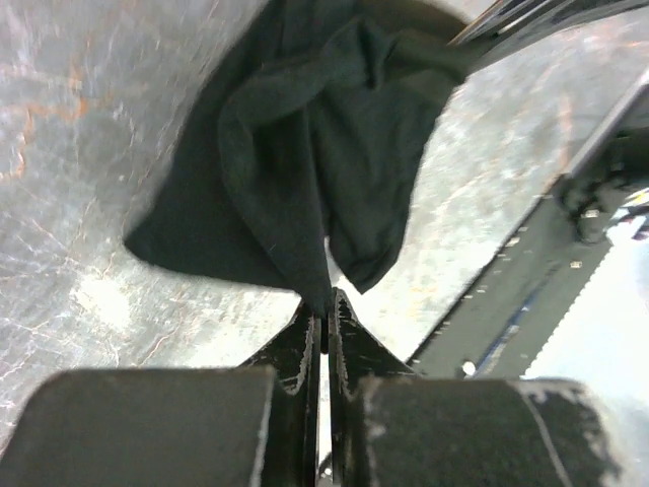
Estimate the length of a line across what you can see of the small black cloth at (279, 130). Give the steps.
True size ≈ 17.4 cm
Edge pixels: (199, 96), (413, 187)
Size in the image = √((413 - 199)² + (187 - 96)²) = 233 px
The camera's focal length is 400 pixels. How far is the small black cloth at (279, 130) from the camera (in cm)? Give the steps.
Depth = focal length · true size / size in the image = 400 · 17.4 / 233 = 29.9 cm
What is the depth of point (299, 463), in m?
0.06
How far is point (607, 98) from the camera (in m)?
0.42
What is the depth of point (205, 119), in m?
0.26
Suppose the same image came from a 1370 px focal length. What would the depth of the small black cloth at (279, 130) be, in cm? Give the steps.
Depth = focal length · true size / size in the image = 1370 · 17.4 / 233 = 102.3 cm
